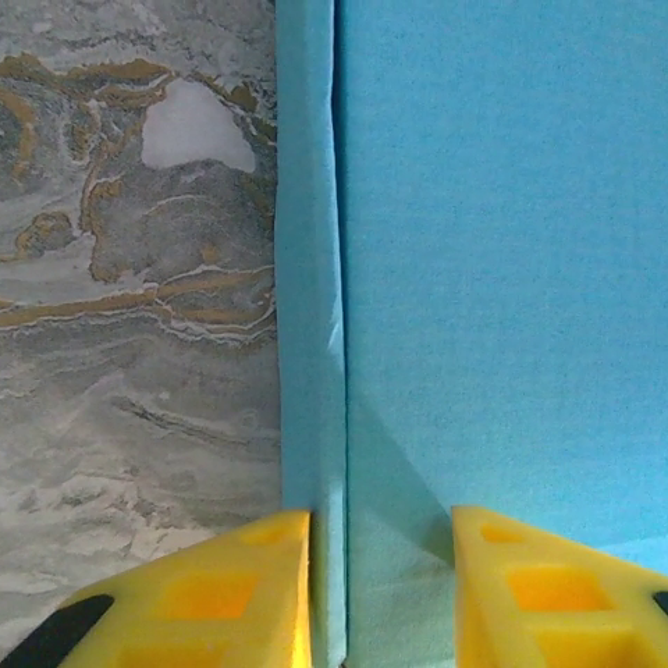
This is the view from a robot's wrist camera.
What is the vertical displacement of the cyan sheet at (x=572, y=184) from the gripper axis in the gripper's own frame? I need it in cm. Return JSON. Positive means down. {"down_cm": -4.7}
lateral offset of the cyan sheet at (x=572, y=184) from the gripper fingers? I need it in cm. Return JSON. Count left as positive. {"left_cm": -4.9}
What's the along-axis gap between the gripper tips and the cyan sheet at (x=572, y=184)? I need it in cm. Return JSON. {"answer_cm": 7.3}
